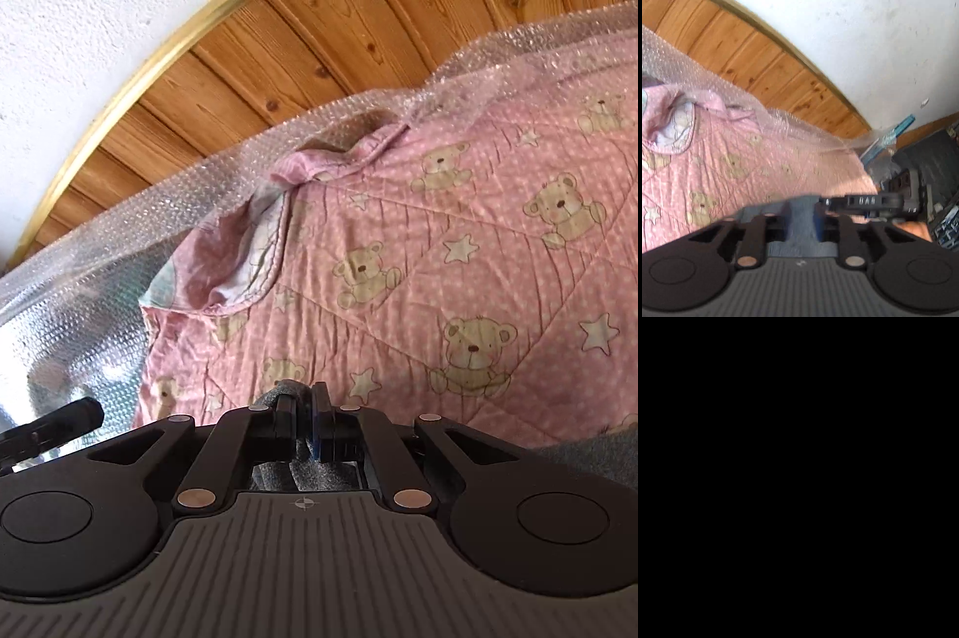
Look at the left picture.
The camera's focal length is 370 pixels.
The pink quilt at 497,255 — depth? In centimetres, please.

25.3 centimetres.

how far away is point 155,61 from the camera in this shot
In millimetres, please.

262 millimetres.

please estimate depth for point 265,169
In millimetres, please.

352 millimetres.

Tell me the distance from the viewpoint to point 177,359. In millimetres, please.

440 millimetres.

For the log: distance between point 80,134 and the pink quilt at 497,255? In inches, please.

17.9 inches.

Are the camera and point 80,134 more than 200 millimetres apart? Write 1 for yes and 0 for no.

1

